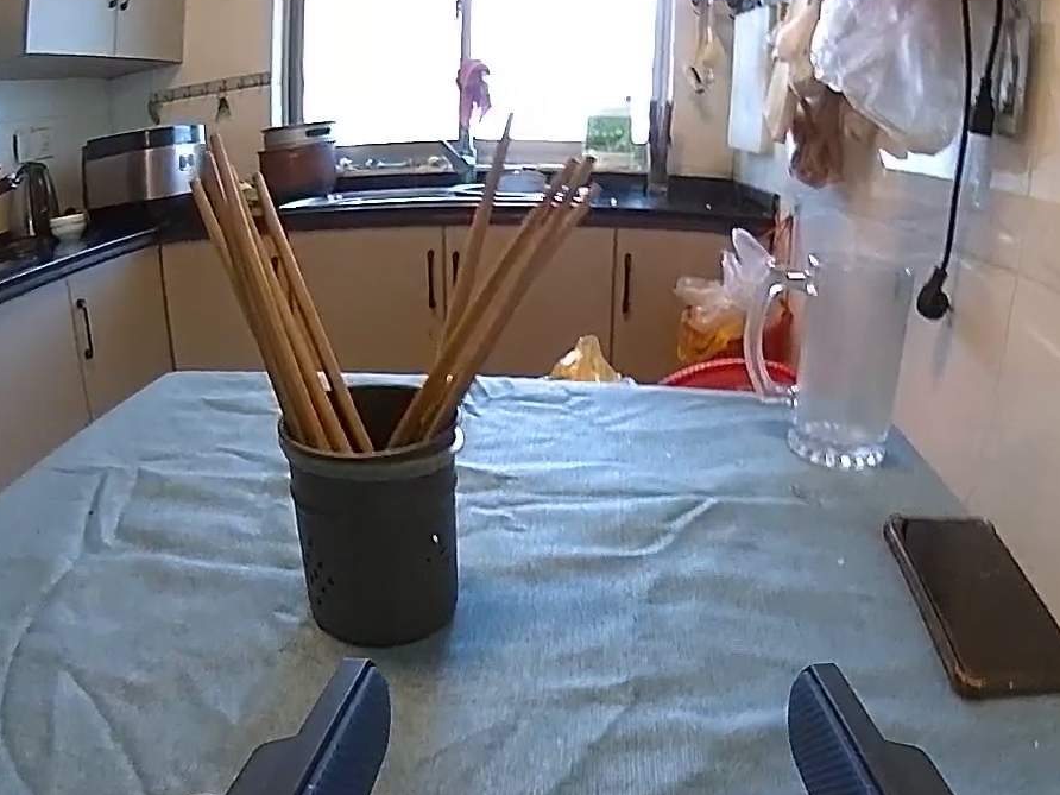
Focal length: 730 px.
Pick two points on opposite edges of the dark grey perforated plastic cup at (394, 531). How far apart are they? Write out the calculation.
Physical size ≈ 7.0 cm
Edge pixels: (300, 536), (456, 529)
Size in the image = √((456 − 300)² + (536 − 529)²) = 156 px
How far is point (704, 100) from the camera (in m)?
1.76
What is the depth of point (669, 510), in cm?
45.3
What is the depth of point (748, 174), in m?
1.69
